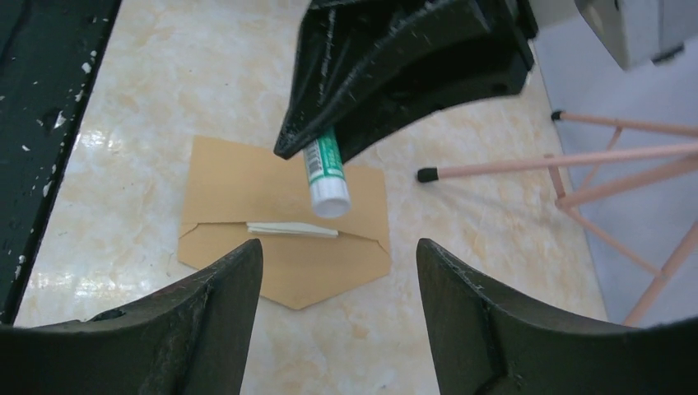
- range to the spot at (112, 133): 32.5 cm.
- the spot at (62, 180) vs the spot at (660, 253) nearer: The spot at (62, 180).
- the spot at (62, 180) to the spot at (645, 175) straight line: 61.4 cm.
- sensor-to-spot at (437, 143) distance: 50.9 cm.
- the spot at (639, 288) range from camera: 52.6 cm.
- d(the spot at (112, 133), the spot at (660, 253)): 72.0 cm.
- camera-to-spot at (76, 283) distance: 27.4 cm.
- the spot at (645, 175) distance from viewpoint: 42.6 cm.
